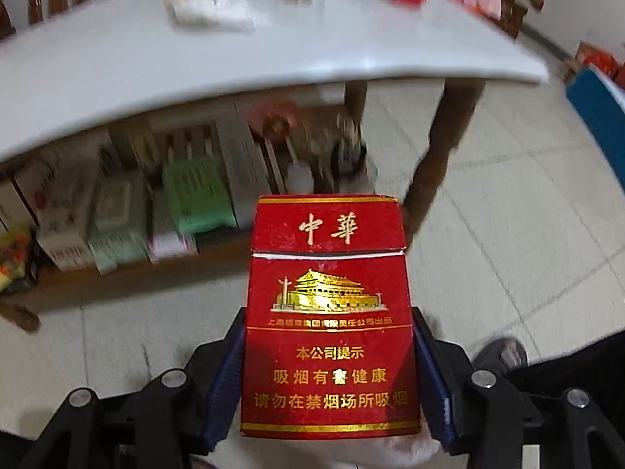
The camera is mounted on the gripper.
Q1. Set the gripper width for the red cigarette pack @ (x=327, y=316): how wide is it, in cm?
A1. 5.4 cm.

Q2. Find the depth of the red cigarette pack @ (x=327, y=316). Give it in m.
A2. 0.104 m.

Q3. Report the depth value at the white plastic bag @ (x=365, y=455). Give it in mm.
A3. 331 mm.

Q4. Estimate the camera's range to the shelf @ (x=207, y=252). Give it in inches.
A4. 20.9 in.

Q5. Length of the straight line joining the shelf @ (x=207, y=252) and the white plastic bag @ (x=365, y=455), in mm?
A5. 391 mm.

